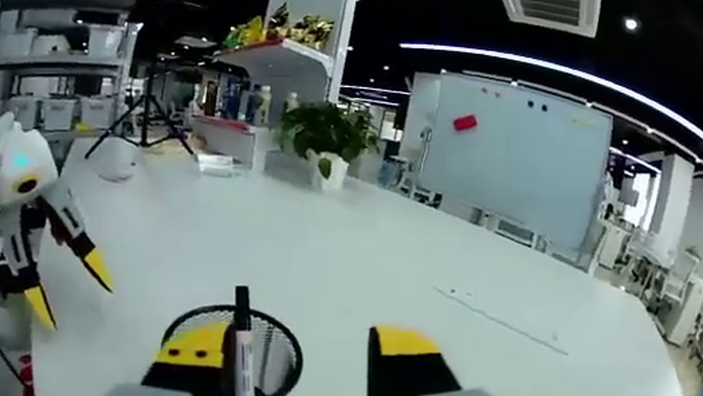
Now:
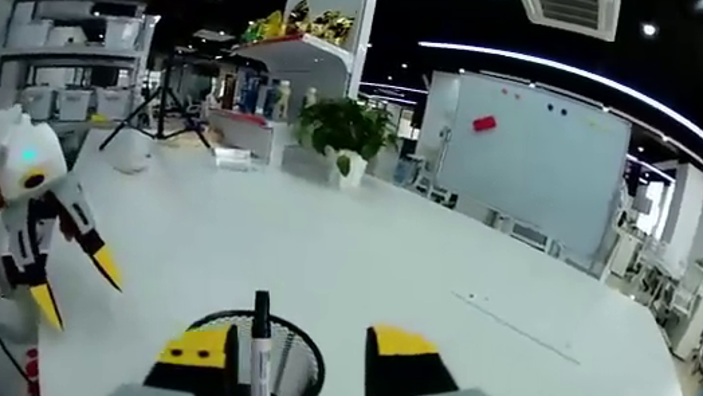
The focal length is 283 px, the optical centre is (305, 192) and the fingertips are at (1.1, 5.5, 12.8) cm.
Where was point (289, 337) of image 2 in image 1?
[269, 330]
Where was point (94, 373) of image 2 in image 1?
[89, 372]
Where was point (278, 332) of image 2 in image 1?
[259, 326]
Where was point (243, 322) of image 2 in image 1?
[226, 317]
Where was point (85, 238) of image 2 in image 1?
[75, 241]
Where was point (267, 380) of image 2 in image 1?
[250, 372]
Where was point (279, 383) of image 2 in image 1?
[263, 375]
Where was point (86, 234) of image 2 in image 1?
[77, 237]
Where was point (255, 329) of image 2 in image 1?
[237, 323]
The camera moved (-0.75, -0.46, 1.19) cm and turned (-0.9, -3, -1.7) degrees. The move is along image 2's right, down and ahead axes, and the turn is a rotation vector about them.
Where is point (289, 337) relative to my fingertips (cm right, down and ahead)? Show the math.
In image 1: (269, 330)
Lens distortion: too large to triangulate
Depth by eye ≈ 17.4 cm
Right of the camera ≈ -1.1 cm
Down from the camera ≈ 9.9 cm
From the fingertips = (right, down, depth) − fingertips = (-1.1, 9.9, 17.4) − (1.1, 5.5, 12.8) = (-2.2, 4.4, 4.6) cm
Is that point where the fingertips would close? no
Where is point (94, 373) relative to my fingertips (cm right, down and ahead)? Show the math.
In image 1: (89, 372)
Lens distortion: too large to triangulate
Depth by eye ≈ 15.8 cm
Right of the camera ≈ -18.8 cm
Down from the camera ≈ 16.1 cm
From the fingertips = (right, down, depth) − fingertips = (-18.8, 16.1, 15.8) − (1.1, 5.5, 12.8) = (-19.9, 10.6, 3.0) cm
Is that point where the fingertips would close? no
